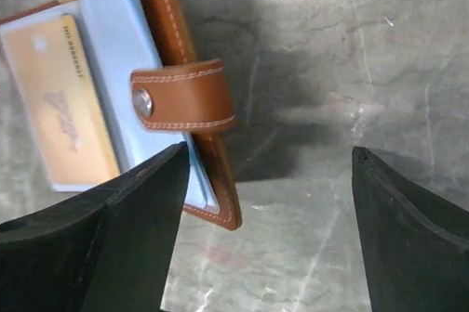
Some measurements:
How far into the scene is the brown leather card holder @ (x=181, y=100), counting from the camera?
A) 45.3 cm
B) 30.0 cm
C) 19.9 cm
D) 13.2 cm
D) 13.2 cm
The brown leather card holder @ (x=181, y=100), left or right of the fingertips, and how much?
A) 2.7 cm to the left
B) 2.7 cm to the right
A) 2.7 cm to the left
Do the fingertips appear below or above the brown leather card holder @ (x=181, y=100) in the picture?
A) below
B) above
A) below
